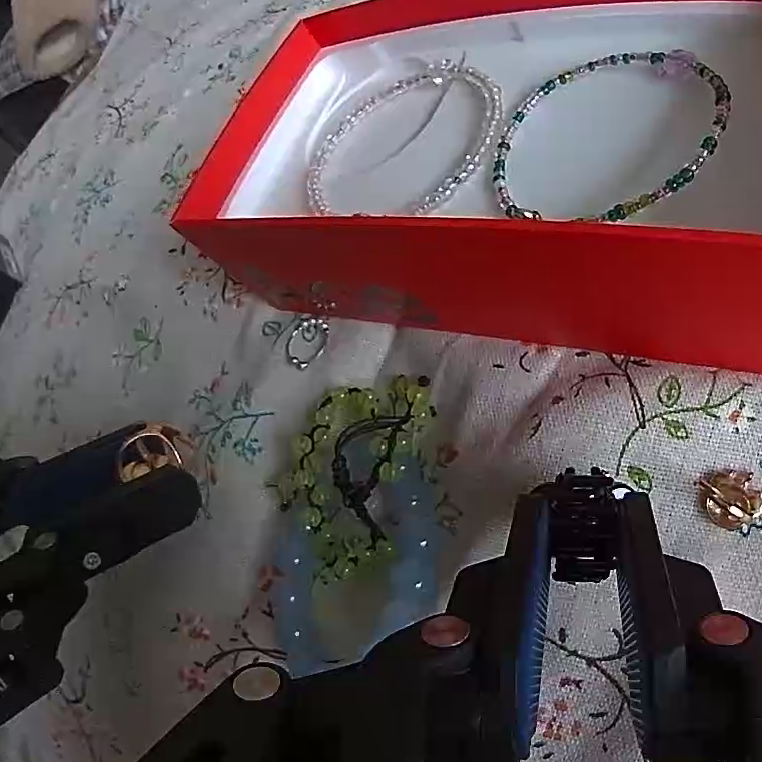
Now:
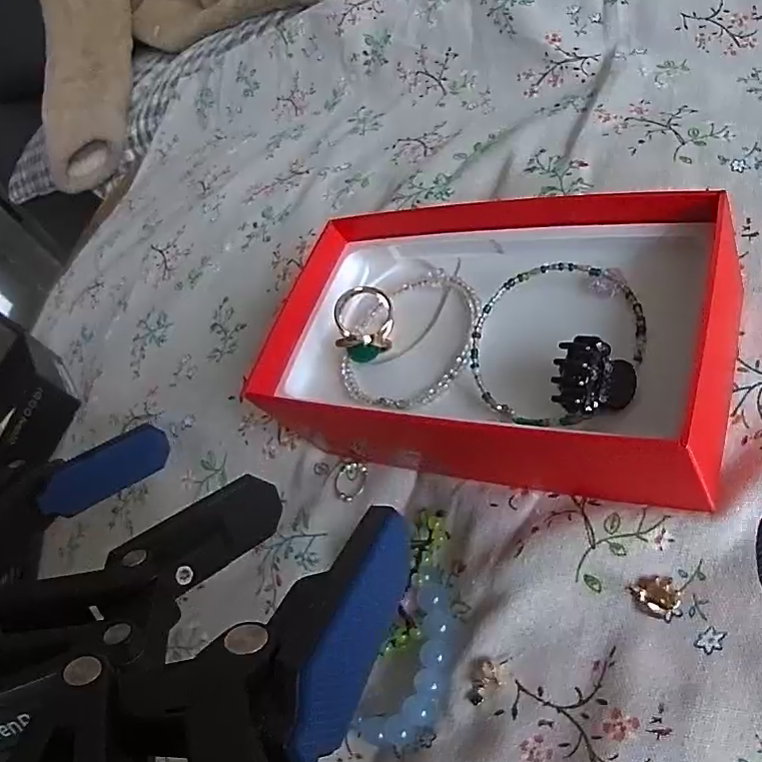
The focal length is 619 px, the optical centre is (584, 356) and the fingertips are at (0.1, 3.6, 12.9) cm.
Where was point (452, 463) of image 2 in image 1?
[444, 307]
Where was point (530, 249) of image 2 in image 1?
[561, 35]
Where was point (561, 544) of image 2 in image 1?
[595, 419]
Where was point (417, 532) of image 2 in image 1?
[390, 405]
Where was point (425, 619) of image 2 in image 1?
[398, 529]
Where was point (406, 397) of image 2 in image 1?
[391, 210]
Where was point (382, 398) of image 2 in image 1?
[357, 214]
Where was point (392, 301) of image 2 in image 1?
[377, 104]
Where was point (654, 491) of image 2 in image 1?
[729, 346]
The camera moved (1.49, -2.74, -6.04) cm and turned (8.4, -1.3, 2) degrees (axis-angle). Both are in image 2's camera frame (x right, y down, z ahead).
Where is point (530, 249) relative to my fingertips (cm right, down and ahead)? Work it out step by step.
Same point in image 1: (561, 35)
Lens distortion: too large to triangulate
Depth ~ 23.1 cm
Right of the camera = (x - centre x) * depth / focal length = (530 - 584) * 23.1 / 619 = -2.0 cm
Down from the camera = (y - centre y) * depth / focal length = (249 - 356) * 23.1 / 619 = -4.0 cm
Offset = (right, down, depth) - fingertips = (-2.0, -4.0, 23.1) - (0.1, 3.6, 12.9) = (-2.1, -7.6, 10.2) cm
Is that point where the fingertips would close? no
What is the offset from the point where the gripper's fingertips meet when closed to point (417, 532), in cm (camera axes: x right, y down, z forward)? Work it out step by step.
Same point in image 1: (390, 405)
Lens distortion: too large to triangulate
Depth ~ 23.2 cm
Right of the camera ~ -6.6 cm
Down from the camera ~ 6.9 cm
Offset = (right, down, depth) - fingertips = (-6.6, 6.9, 23.2) - (0.1, 3.6, 12.9) = (-6.7, 3.3, 10.3) cm
Is that point where the fingertips would close? no
